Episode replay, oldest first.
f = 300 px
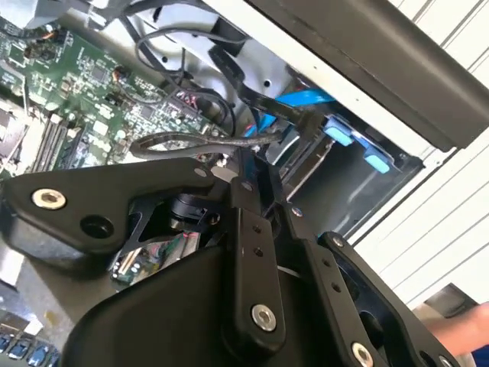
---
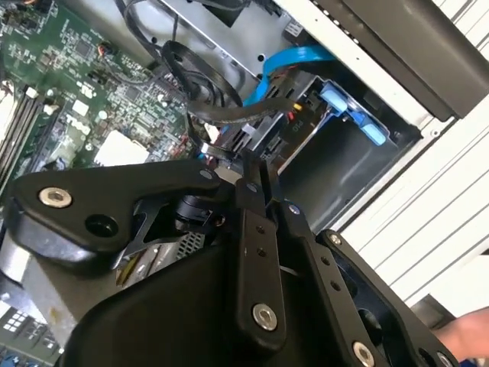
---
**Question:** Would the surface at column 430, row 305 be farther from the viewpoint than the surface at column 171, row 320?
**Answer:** yes

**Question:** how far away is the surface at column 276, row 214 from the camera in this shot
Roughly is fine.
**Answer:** about 0.12 meters

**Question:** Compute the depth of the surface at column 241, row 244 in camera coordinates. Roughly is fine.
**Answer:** about 0.08 meters

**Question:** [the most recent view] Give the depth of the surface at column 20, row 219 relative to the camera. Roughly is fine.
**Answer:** about 0.06 meters

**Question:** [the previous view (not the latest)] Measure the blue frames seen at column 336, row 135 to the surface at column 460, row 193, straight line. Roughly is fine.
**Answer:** about 0.28 meters

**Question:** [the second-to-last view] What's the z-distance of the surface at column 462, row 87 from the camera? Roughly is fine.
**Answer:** about 0.15 meters

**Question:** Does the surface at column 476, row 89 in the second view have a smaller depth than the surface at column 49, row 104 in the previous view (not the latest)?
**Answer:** yes

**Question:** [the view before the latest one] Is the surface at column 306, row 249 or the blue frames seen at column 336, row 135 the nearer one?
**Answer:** the surface at column 306, row 249

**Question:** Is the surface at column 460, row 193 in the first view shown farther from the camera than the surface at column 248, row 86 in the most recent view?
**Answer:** yes

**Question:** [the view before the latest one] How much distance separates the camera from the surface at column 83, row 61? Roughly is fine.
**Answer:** about 0.30 meters

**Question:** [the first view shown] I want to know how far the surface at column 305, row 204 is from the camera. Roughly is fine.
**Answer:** about 0.28 meters

